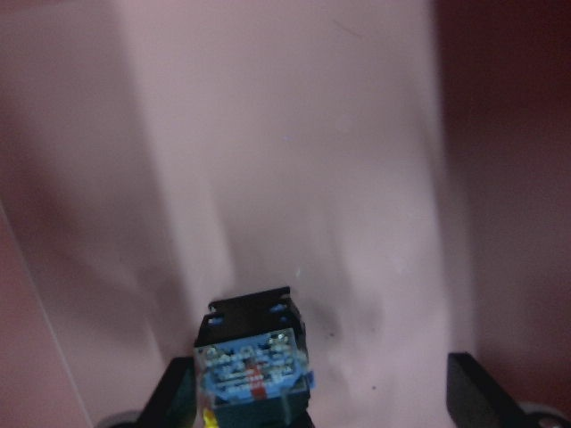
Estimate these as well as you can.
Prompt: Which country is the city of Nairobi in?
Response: Nairobi is in Kenya.

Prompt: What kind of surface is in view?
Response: A smooth, pale pinkish surface

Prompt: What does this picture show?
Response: A small black and blue block-like part sits on a pale pinkish surface, near the dark tips of a gripper.

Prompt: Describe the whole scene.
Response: A dim, slightly blurry view looks onto a smooth, pale pinkish surface with darker reddish areas at the sides. Near the bottom is a small blocky part in black and blue with small touches of red and yellow. Dark gripper tips show at the bottom edge, and most of the surface is empty.

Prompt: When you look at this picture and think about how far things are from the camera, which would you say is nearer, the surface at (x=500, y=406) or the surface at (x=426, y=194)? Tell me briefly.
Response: Looks like the surface at (x=500, y=406).

